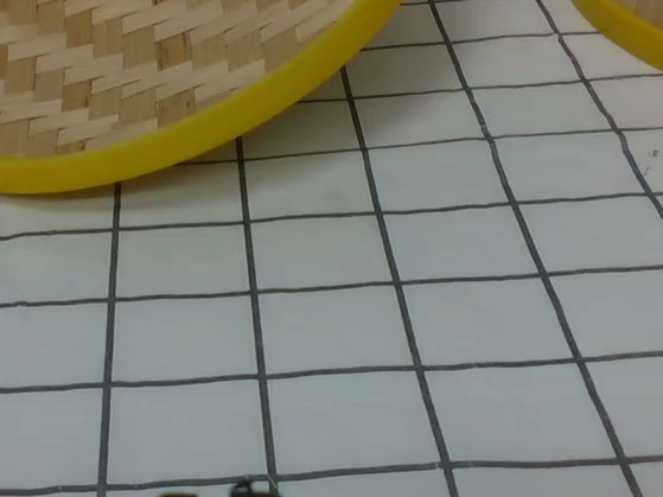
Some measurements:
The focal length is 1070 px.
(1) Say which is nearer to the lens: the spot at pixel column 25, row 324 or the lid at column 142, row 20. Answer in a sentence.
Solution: The spot at pixel column 25, row 324 is nearer.
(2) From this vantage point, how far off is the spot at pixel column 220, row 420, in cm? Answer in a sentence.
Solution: It's about 30.9 centimetres away.
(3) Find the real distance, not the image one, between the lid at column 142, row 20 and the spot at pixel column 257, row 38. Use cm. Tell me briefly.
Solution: Looks like 6.4 centimetres.
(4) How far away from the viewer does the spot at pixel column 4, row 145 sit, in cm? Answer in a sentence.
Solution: It's about 40.3 centimetres away.
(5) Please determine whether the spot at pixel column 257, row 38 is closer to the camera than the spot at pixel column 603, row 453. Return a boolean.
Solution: False
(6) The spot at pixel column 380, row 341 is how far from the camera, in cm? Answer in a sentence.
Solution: The camera is 33.6 centimetres from the spot at pixel column 380, row 341.
